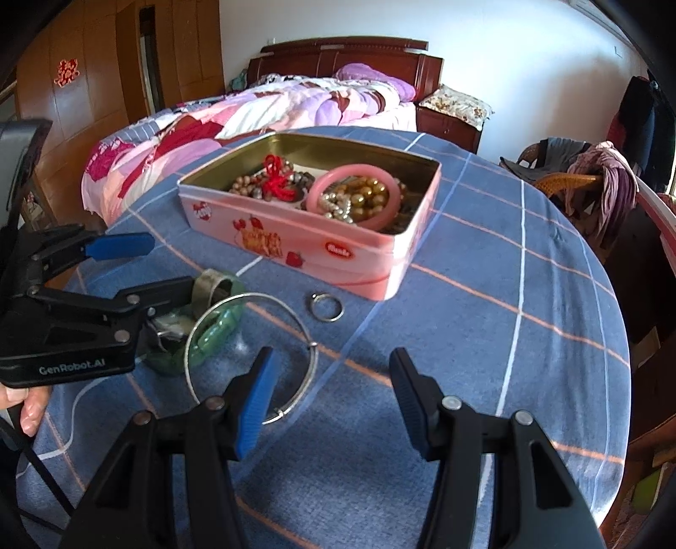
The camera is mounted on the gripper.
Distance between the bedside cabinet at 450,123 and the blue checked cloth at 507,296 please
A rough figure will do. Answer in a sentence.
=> Measured point to point, the bedside cabinet at 450,123 and the blue checked cloth at 507,296 are 1958mm apart.
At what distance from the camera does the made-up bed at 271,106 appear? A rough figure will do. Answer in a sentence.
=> The made-up bed at 271,106 has a depth from the camera of 714mm.
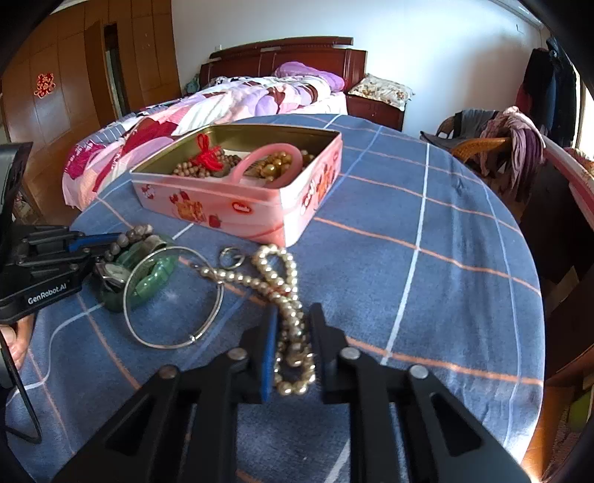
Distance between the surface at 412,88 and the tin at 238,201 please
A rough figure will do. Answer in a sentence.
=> Measured point to point, the surface at 412,88 and the tin at 238,201 are 2357mm apart.
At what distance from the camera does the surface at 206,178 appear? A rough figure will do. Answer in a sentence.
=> The surface at 206,178 has a depth from the camera of 249mm.
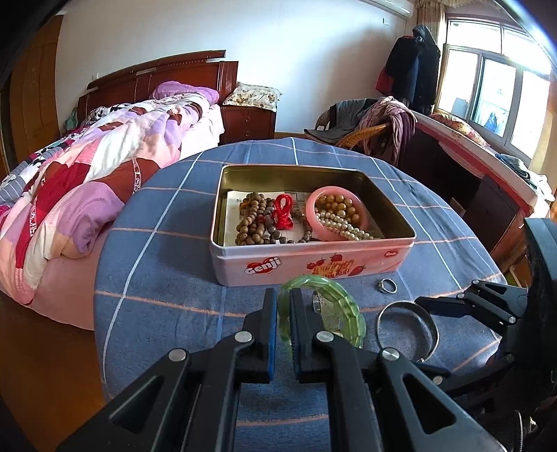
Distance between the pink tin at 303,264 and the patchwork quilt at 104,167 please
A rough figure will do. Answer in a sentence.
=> Measured point to point, the pink tin at 303,264 and the patchwork quilt at 104,167 are 715mm apart.
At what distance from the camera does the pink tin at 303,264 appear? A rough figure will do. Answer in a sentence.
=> The pink tin at 303,264 has a depth from the camera of 175mm.
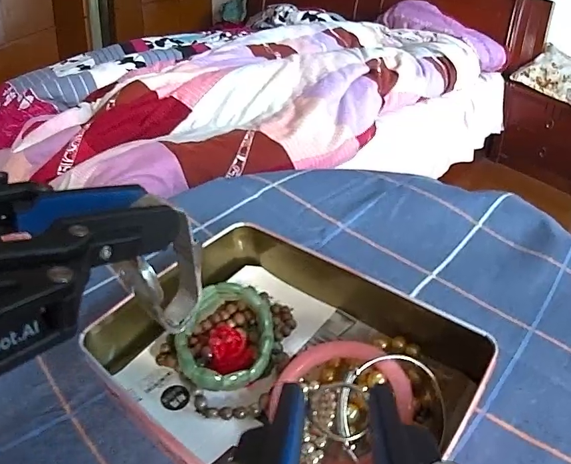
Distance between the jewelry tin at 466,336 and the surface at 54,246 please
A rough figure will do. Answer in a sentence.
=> Measured point to point, the jewelry tin at 466,336 and the surface at 54,246 are 204mm apart.
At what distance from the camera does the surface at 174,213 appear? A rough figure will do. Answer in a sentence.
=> The surface at 174,213 has a depth from the camera of 154mm.
